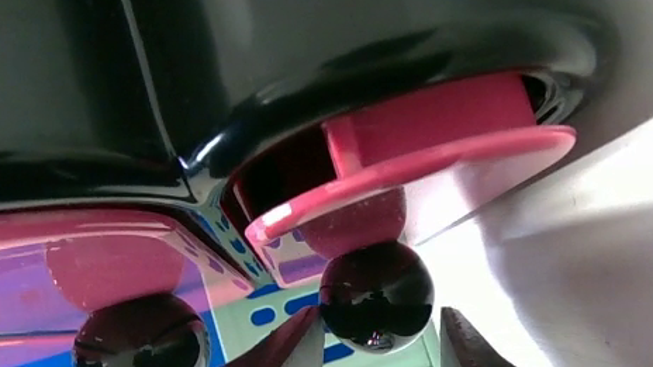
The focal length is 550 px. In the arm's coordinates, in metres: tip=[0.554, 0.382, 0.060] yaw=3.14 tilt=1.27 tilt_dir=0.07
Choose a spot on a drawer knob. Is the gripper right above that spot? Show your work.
Drawer knob: pixel (377, 297)
Spot straight below the gripper: (497, 289)
Error right in the image: about 0.002 m
Error up in the image: about 0.016 m
Image right, in the arm's axes = (cos(yaw), sin(yaw)) = (cos(3.14), sin(3.14)) = (-1.000, 0.002)
Image up, in the arm's axes = (-sin(yaw), cos(yaw)) = (-0.002, -1.000)
Move = error right * image right + error up * image up = 0.002 * (-1.000, 0.002) + 0.016 * (-0.002, -1.000) = (-0.002, -0.016) m
Goal = tip + move = (0.554, 0.382) + (-0.002, -0.016) = (0.552, 0.366) m
Distance to move = sqrt((-0.002)^2 + (-0.016)^2) = 0.016 m
Lined up (within 0.02 m)? 0.016 < 0.02, so yes
